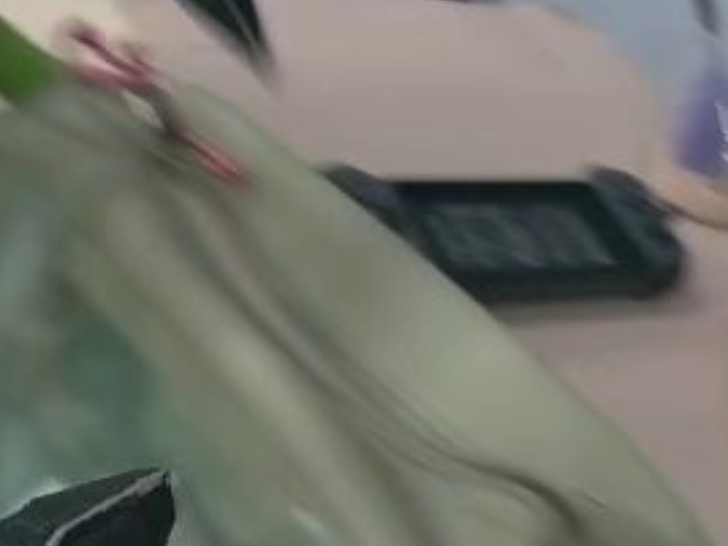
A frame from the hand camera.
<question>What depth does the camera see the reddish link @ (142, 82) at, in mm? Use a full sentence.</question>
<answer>Looking through the camera, the reddish link @ (142, 82) is about 255mm away.</answer>
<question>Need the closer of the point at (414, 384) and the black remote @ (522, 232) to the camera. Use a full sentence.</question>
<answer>The nearer to the camera, of the point at (414, 384) and the black remote @ (522, 232), is the point at (414, 384).</answer>
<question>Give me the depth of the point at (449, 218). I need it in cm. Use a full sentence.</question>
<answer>The point at (449, 218) is at a depth of 55.5cm.</answer>
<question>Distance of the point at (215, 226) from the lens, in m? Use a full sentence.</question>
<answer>The point at (215, 226) has a depth from the camera of 0.232m.</answer>
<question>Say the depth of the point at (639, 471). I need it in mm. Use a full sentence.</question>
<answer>In camera coordinates, the point at (639, 471) has a depth of 191mm.</answer>
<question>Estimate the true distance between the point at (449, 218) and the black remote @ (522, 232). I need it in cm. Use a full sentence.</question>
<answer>The direct distance between the point at (449, 218) and the black remote @ (522, 232) works out to 4.1cm.</answer>
